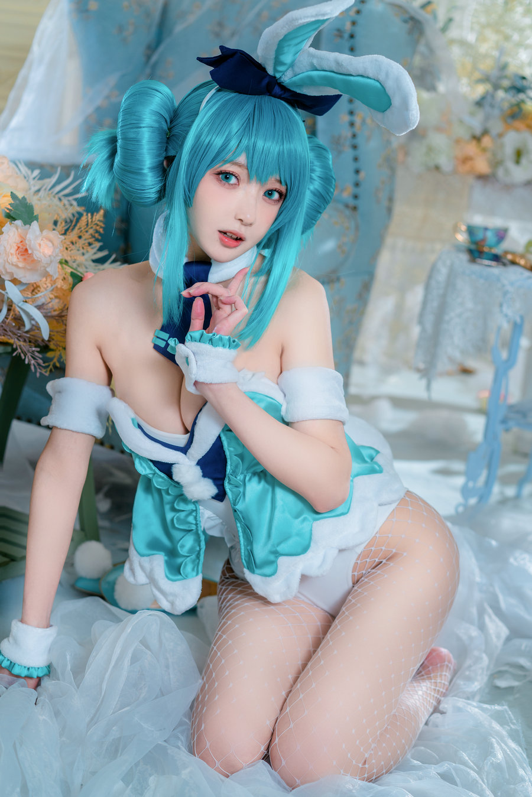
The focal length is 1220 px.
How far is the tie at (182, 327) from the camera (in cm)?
164.0
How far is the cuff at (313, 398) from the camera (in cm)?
169.0
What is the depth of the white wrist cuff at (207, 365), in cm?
159.0
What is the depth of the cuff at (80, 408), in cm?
171.0
